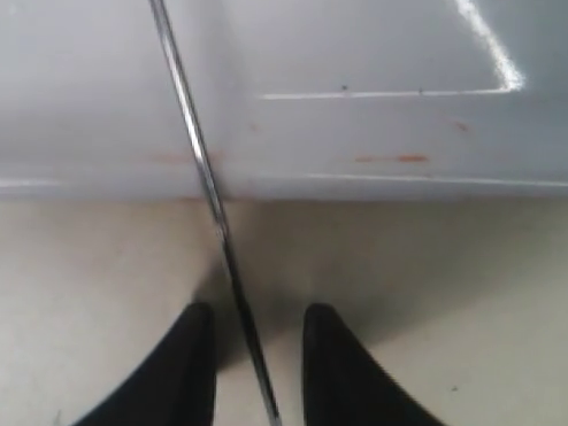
- How far is the metal skewer from my fingertips? Measure in cm. Return JSON.
- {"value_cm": 7}
